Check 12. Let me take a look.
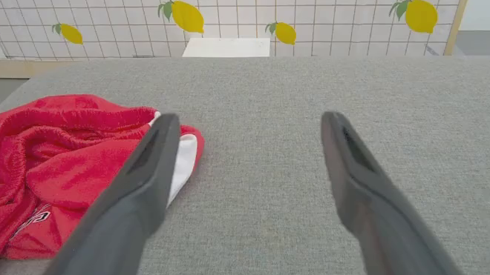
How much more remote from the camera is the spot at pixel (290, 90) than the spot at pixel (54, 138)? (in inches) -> ~4.4 in
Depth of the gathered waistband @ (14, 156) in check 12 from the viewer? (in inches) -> ~10.0 in
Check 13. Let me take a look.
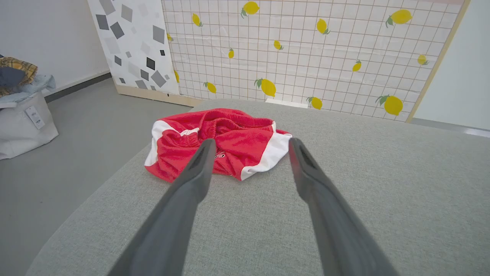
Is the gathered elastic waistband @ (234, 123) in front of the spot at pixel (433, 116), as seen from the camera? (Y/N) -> Y
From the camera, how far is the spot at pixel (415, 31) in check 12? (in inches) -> ~35.1 in
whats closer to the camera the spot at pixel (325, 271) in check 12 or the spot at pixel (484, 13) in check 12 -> The spot at pixel (325, 271) in check 12
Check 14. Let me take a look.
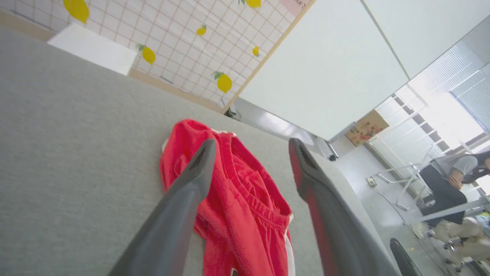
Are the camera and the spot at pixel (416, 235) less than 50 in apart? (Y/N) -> N
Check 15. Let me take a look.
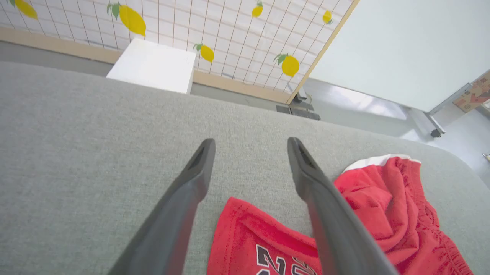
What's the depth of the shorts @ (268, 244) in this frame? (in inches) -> ~6.3 in
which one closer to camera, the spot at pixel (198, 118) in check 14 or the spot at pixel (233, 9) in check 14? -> The spot at pixel (198, 118) in check 14
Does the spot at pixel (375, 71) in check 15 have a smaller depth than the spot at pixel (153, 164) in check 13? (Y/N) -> N
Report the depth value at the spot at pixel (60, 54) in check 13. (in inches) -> ~50.4 in
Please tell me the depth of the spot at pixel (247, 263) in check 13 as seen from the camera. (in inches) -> ~7.4 in
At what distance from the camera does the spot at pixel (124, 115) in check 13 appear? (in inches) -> ~45.3 in
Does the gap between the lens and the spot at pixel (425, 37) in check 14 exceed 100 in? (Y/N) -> N
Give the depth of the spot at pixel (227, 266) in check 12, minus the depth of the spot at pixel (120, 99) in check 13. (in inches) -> -42.7 in
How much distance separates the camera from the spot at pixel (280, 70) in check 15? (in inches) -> ~30.5 in
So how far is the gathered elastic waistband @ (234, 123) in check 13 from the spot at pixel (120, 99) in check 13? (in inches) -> ~52.9 in
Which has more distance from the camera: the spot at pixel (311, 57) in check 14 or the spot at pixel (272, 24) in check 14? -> The spot at pixel (311, 57) in check 14
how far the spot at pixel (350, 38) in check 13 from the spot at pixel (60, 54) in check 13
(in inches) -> ~72.2 in
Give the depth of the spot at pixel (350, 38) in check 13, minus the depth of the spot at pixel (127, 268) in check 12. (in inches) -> 26.9 in
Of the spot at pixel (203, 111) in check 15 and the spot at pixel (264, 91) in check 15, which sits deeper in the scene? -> The spot at pixel (264, 91) in check 15
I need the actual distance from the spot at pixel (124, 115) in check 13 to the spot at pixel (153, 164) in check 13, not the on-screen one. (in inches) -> ~42.3 in
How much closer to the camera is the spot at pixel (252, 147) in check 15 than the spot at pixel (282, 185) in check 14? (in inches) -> 5.0 in
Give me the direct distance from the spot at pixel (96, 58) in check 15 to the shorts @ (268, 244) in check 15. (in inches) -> ~34.8 in
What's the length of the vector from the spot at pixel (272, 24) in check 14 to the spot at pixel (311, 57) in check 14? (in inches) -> ~17.9 in
